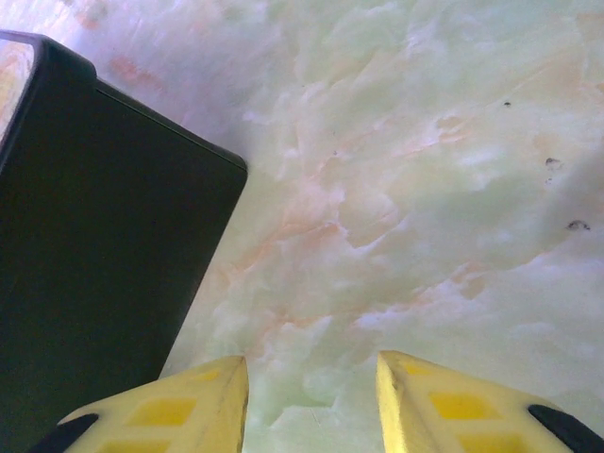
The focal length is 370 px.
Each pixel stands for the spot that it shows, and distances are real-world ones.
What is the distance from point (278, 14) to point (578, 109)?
0.451 ft

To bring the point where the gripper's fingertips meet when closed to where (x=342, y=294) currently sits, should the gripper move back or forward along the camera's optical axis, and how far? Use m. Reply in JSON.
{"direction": "forward", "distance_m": 0.034}

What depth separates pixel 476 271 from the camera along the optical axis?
0.346 ft

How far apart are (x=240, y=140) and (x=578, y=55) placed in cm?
12.9

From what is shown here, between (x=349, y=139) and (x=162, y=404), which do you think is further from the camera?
(x=349, y=139)

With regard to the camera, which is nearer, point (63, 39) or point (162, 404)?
point (162, 404)

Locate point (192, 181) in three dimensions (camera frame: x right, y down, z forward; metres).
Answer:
(-0.043, -0.018, 0.143)

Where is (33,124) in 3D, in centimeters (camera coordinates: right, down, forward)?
(-7.2, -2.7, 9.6)

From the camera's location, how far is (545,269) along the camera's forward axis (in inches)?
3.80

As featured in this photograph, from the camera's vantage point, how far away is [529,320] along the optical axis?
96 millimetres

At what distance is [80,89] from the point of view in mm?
103

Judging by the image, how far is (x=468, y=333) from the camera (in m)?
0.103

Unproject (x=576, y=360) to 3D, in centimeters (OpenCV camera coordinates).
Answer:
(6.6, 3.2, 8.9)

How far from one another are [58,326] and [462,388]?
12.1 centimetres

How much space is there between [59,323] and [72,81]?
0.075 m

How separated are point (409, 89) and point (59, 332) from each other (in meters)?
0.145

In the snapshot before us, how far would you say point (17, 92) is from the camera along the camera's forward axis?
0.313 feet

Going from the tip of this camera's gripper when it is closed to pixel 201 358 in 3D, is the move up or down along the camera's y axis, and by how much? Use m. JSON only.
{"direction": "down", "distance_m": 0.019}

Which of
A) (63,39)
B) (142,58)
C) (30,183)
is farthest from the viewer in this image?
(63,39)

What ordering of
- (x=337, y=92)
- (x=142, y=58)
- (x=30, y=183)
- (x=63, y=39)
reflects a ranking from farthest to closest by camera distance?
1. (x=63, y=39)
2. (x=142, y=58)
3. (x=337, y=92)
4. (x=30, y=183)

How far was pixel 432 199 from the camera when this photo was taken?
11.7cm

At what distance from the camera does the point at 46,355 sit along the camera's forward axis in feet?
0.390

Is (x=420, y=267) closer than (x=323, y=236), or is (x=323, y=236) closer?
(x=420, y=267)

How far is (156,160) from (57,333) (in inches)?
2.58

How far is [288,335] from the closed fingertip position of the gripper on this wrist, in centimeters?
4.2

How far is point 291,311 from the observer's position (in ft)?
0.446

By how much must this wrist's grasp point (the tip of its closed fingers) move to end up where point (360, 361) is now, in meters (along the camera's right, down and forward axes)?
(0.016, 0.007, 0.025)
